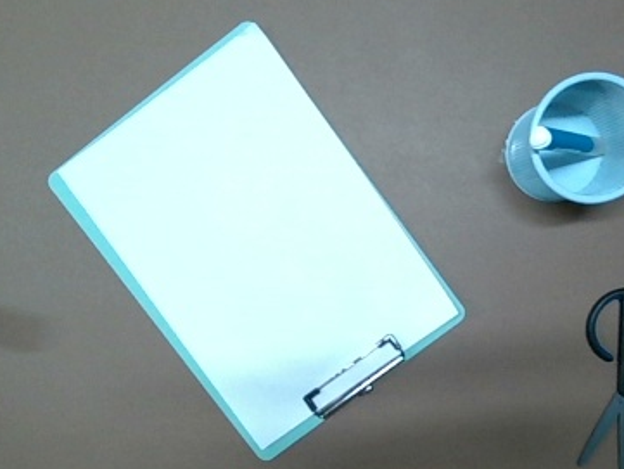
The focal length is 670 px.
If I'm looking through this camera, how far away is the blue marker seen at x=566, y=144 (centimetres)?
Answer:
about 48.9cm
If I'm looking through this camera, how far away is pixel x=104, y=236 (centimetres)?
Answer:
about 59.2cm
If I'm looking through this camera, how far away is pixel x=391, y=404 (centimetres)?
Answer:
about 56.6cm
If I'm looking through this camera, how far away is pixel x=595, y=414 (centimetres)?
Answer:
about 54.8cm
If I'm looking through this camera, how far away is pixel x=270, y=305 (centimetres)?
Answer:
about 57.5cm
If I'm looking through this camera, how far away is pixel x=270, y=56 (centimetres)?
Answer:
about 57.9cm
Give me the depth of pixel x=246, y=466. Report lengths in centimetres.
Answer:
about 57.8cm
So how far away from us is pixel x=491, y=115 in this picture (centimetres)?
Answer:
about 56.1cm
